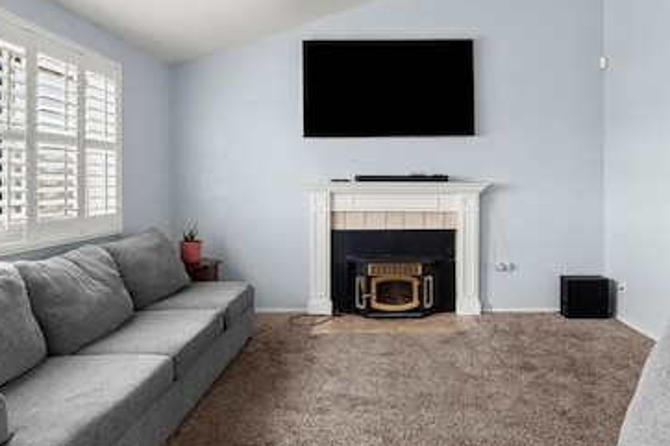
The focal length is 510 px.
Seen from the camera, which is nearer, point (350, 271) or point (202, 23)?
point (202, 23)

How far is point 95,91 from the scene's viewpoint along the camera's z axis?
3.85 metres

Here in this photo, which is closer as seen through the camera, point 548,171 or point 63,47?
point 63,47

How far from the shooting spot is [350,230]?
4.75 m

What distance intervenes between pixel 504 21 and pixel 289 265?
3.08 metres

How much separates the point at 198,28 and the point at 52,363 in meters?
2.77

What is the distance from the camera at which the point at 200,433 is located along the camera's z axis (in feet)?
8.48

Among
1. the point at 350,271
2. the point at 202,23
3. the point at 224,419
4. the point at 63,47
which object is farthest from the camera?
the point at 350,271

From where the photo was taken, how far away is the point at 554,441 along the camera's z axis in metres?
2.37

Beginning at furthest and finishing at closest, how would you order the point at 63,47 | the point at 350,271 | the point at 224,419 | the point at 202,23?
the point at 350,271, the point at 202,23, the point at 63,47, the point at 224,419

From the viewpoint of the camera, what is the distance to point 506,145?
4637 millimetres

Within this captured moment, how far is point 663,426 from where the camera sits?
1087mm

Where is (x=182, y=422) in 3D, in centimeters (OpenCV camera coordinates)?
(-73, 97, 270)

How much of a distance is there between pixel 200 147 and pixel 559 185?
3.43 metres

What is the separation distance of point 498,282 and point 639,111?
1.93 meters

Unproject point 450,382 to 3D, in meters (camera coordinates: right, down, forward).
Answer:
(0.72, 0.96, 3.13)

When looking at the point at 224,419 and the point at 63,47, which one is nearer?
the point at 224,419

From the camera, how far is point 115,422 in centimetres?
200

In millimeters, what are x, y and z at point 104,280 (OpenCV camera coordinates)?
(-1281, 310, 3102)

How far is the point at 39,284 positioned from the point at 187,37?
2491mm

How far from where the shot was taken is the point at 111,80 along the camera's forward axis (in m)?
4.04

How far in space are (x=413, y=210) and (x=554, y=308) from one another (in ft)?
5.34

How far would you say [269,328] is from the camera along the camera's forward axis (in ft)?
14.5
